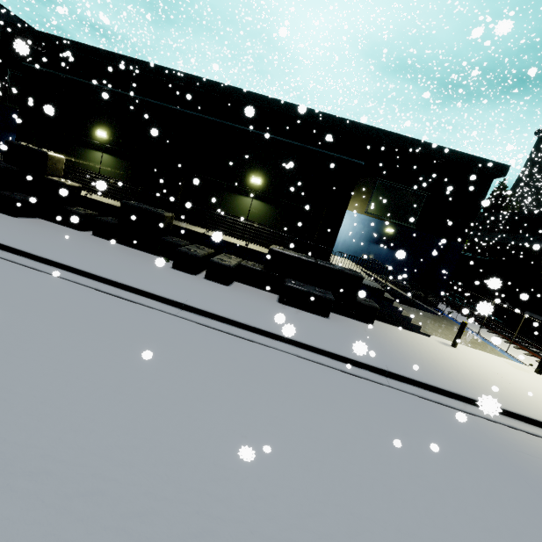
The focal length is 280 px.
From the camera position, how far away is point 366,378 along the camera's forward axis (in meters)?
7.43

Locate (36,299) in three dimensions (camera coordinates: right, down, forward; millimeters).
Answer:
(-5370, 666, 6425)

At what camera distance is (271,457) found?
13.8ft

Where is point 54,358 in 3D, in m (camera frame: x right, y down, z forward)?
(-3.70, 1.51, 4.82)

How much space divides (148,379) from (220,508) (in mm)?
2466

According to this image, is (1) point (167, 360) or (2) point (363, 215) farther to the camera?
(2) point (363, 215)

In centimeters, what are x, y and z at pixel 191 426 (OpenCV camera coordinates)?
(-121, 238, 432)

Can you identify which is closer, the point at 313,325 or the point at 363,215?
the point at 313,325

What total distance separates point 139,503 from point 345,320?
361 inches

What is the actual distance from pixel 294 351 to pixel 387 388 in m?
2.56

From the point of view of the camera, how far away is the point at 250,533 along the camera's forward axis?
3.16 m

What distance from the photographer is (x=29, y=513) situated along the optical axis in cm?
275

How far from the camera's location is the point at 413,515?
4003 mm

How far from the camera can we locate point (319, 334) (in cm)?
883

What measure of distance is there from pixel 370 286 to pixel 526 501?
8.00 m

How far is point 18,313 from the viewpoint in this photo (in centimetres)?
574

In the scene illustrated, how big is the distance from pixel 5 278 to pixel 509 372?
1672 centimetres

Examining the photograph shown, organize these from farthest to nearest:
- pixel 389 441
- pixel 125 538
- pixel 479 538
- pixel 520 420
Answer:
pixel 520 420
pixel 389 441
pixel 479 538
pixel 125 538

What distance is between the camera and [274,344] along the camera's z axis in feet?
25.1

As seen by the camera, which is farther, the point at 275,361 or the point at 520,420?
the point at 520,420

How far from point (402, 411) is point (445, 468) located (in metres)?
1.45

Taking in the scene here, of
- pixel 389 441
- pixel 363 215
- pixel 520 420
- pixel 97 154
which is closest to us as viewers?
pixel 389 441

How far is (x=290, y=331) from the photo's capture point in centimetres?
317
